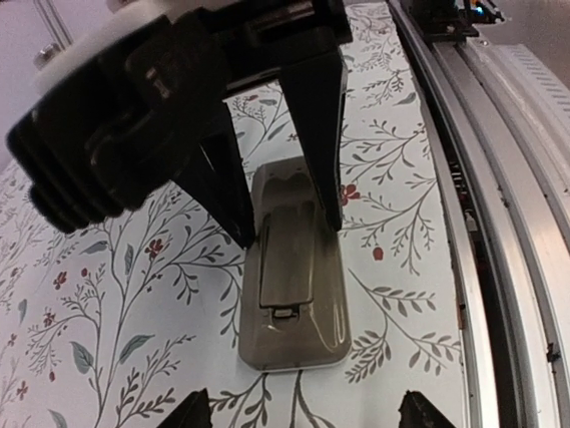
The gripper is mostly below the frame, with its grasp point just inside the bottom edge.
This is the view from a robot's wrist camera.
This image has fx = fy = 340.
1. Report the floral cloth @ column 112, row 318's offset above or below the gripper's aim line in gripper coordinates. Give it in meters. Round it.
Move 0.04 m down.
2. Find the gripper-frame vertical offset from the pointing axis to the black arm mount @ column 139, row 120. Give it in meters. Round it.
Estimate: 0.08 m up.
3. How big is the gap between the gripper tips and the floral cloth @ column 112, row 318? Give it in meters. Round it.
0.15 m, roughly.
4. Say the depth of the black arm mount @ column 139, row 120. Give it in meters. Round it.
Roughly 0.04 m from the viewpoint.
